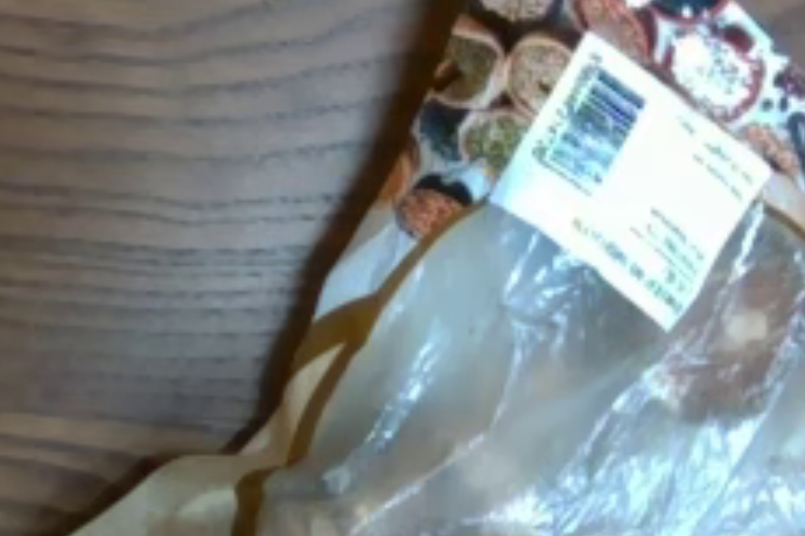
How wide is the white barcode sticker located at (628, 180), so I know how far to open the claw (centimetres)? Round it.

Something like 5 centimetres.

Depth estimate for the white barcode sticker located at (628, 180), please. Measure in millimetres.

220 millimetres.

